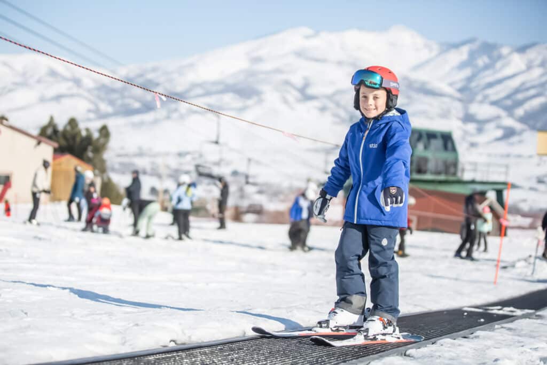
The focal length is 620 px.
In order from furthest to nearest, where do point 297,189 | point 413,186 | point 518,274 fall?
point 297,189, point 413,186, point 518,274

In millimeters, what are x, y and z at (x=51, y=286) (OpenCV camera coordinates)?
(-1974, 919, 5539)

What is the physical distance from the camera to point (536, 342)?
4.21m

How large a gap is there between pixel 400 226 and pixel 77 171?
610 inches

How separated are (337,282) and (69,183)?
105 feet

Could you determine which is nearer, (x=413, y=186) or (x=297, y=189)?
(x=413, y=186)

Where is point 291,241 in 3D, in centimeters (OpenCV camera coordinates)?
(40, 131, 1380)

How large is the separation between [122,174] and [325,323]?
7626cm

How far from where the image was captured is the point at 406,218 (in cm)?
412

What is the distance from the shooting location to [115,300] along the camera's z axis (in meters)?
5.11

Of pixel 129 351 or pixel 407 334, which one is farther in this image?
pixel 407 334

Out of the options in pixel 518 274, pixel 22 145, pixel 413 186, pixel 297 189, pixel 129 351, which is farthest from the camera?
pixel 297 189

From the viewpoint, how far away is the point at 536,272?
38.1 ft

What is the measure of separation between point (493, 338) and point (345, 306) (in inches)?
44.9

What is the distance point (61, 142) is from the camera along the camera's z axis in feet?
139

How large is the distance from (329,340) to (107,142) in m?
42.0

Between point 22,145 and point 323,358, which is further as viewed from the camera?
point 22,145

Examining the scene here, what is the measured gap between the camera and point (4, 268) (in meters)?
6.62

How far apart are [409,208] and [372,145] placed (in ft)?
61.3

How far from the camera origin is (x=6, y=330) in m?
3.37

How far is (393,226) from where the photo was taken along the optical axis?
4.00 meters

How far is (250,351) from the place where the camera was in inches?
133

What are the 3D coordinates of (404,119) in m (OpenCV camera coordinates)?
(0.88, -0.42, 4.20)
